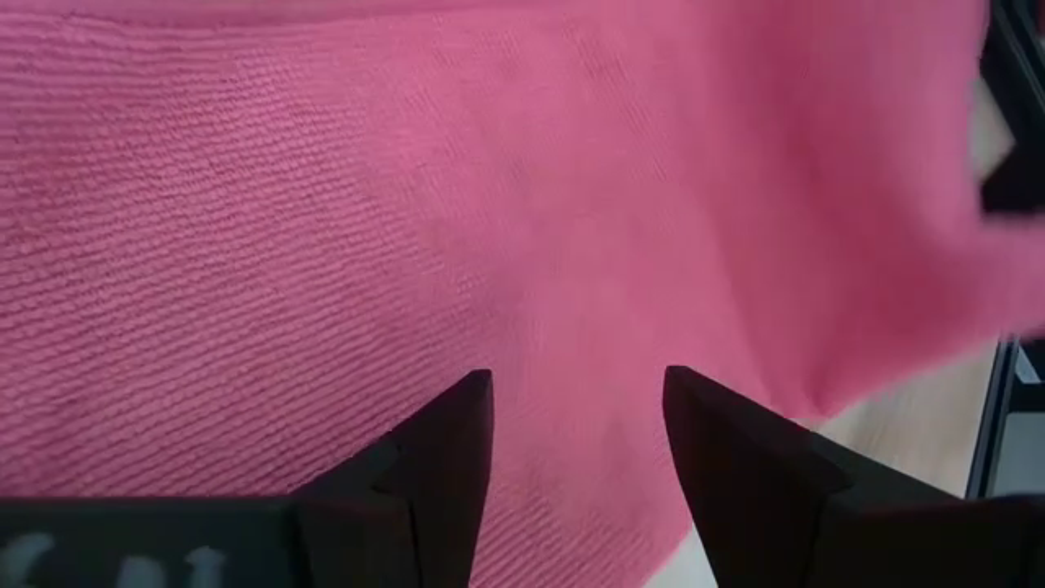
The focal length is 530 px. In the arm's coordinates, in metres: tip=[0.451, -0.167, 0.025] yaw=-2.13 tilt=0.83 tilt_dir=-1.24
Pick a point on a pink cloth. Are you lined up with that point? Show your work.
Pink cloth: at (350, 198)
Where the gripper would land if lowered straight down: (526, 397)
Error right in the image ≈ -0.044 m
Error up in the image ≈ 0.040 m
Image right, in the arm's axes = (cos(yaw), sin(yaw)) = (cos(-2.13), sin(-2.13)) = (-0.531, -0.848)
Image up, in the arm's axes = (-sin(yaw), cos(yaw)) = (0.848, -0.531)
Move = error right × image right + error up × image up = -0.044 × (-0.531, -0.848) + 0.040 × (0.848, -0.531) = (0.057, 0.016) m
New position = tip + move = (0.451, -0.167) + (0.057, 0.016) = (0.508, -0.151) m
Distance to move = √(0.057² + 0.016²) = 0.059 m
Lined up (within 0.02 m)? 0.059 ≥ 0.02, so no
